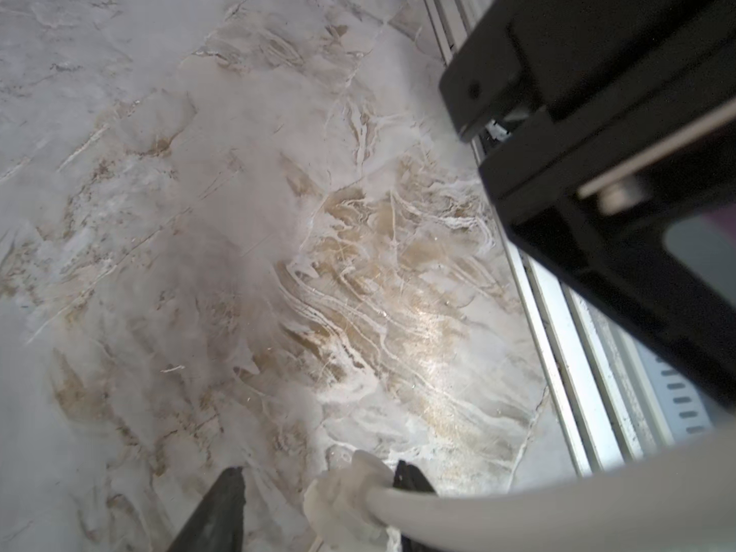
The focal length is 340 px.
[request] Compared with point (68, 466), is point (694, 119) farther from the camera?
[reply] No.
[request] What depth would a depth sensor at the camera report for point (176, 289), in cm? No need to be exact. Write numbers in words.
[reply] Twenty-seven centimetres.
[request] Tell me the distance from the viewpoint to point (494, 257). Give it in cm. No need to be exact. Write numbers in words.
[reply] Thirty-five centimetres.
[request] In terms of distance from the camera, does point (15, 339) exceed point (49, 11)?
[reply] No.
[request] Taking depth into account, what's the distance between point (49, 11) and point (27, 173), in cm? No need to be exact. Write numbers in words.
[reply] Twenty-two centimetres.
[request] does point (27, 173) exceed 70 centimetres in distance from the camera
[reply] No.
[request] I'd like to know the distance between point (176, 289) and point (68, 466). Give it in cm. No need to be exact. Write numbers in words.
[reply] Fourteen centimetres.
